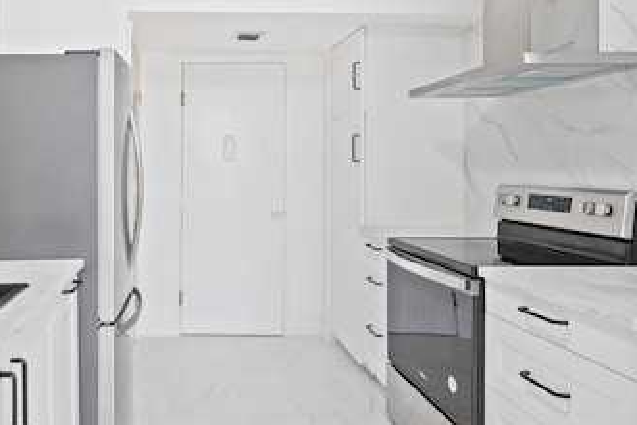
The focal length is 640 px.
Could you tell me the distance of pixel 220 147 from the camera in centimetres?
473

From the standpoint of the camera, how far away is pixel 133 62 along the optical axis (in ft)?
13.4

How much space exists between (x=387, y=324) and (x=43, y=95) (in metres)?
1.91

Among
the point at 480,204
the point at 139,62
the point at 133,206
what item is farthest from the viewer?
the point at 139,62

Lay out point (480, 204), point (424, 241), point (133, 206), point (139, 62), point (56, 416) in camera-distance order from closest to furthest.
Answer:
point (56, 416), point (133, 206), point (424, 241), point (480, 204), point (139, 62)

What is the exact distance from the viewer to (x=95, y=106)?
2.20 m

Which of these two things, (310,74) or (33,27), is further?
(310,74)

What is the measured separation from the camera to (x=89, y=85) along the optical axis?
2.19m

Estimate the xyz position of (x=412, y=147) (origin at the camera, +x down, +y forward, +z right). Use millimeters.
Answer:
(-394, 3927, 540)

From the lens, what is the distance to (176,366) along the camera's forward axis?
4.00 m

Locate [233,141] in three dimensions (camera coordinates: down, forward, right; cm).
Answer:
(-53, 474, -64)

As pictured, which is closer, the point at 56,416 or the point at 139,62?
the point at 56,416

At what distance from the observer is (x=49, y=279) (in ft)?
5.95

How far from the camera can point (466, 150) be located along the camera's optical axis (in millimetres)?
3931

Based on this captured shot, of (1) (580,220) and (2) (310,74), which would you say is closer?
(1) (580,220)

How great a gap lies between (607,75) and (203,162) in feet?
9.40

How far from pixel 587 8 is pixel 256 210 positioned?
8.97 feet

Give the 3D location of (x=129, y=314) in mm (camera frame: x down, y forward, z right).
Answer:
(415, 2561, -773)

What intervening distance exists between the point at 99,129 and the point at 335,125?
253cm

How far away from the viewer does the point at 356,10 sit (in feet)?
11.4

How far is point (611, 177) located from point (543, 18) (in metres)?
0.67

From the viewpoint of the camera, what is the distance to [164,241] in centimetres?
469

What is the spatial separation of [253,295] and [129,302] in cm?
230
